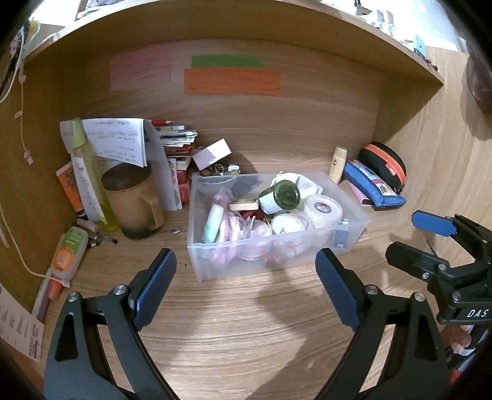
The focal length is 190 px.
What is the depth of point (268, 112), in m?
0.39
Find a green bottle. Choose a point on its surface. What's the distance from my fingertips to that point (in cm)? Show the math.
Where the fingertips would meet: pixel (245, 248), depth ≈ 13.1 cm
Green bottle: pixel (282, 196), depth ≈ 23.8 cm
Forward = object depth - fingertip depth = 23.8 - 13.1 = 10.7 cm
Right of the fingertips ≈ 4.7 cm
Down from the fingertips ≈ -3.8 cm
Straight-line distance = sqrt(forward^2 + right^2 + down^2) = sqrt(10.7^2 + 4.7^2 + (-3.8)^2) = 12.3 cm
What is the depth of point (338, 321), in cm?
18.0
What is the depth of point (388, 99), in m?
0.35
